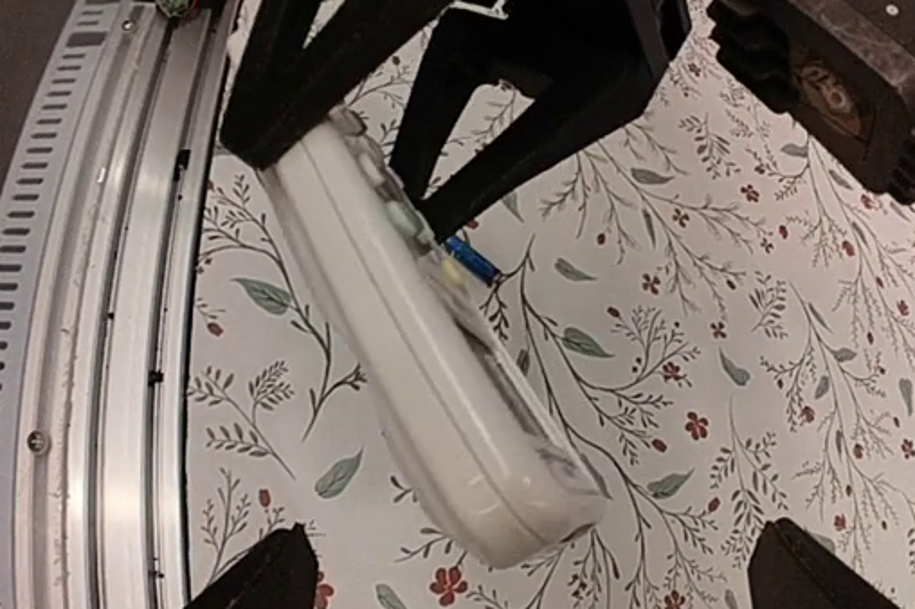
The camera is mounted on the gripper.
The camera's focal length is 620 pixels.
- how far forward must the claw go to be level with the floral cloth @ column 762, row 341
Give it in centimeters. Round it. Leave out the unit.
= 26
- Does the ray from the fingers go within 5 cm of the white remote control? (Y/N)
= Y.
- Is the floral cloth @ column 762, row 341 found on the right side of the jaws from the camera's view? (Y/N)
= Y.
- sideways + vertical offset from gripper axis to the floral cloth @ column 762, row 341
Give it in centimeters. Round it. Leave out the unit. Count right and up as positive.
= 16, -13
